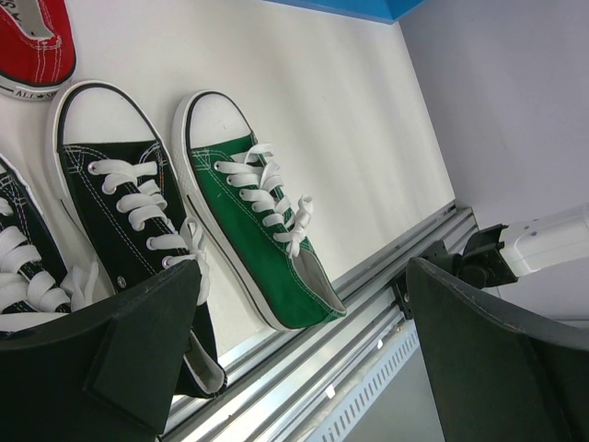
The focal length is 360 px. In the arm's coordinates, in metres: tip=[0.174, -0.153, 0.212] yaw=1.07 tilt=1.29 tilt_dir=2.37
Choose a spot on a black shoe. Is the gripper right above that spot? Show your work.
Black shoe: pixel (113, 174)
Going straight down, the gripper lands at: (135, 301)
Gap right in the picture ≈ -0.044 m
Gap up in the picture ≈ 0.080 m
Picture right, in the arm's axes = (cos(yaw), sin(yaw)) = (cos(1.07), sin(1.07)) = (0.480, 0.877)
Picture up, in the arm's axes = (-sin(yaw), cos(yaw)) = (-0.877, 0.480)
Move = gap right × picture right + gap up × picture up = -0.044 × (0.480, 0.877) + 0.080 × (-0.877, 0.480) = (-0.091, 0.000) m
Target = tip + move = (0.174, -0.153) + (-0.091, 0.000) = (0.083, -0.153) m
Distance to move = √((-0.091)² + 0.000²) = 0.091 m
Lined up (within 0.02 m)? 0.091 ≥ 0.02, so no
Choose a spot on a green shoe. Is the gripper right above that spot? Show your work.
Green shoe: pixel (227, 172)
Going straight down, the gripper lands at: (135, 301)
Gap right in the picture ≈ 0.051 m
Gap up in the picture ≈ 0.115 m
Picture right, in the arm's axes = (cos(yaw), sin(yaw)) = (cos(1.07), sin(1.07)) = (0.480, 0.877)
Picture up, in the arm's axes = (-sin(yaw), cos(yaw)) = (-0.877, 0.480)
Move = gap right × picture right + gap up × picture up = 0.051 × (0.480, 0.877) + 0.115 × (-0.877, 0.480) = (-0.076, 0.100) m
Target = tip + move = (0.174, -0.153) + (-0.076, 0.100) = (0.098, -0.053) m
Distance to move = √((-0.076)² + 0.100²) = 0.126 m
Lined up (within 0.02 m)? 0.126 ≥ 0.02, so no
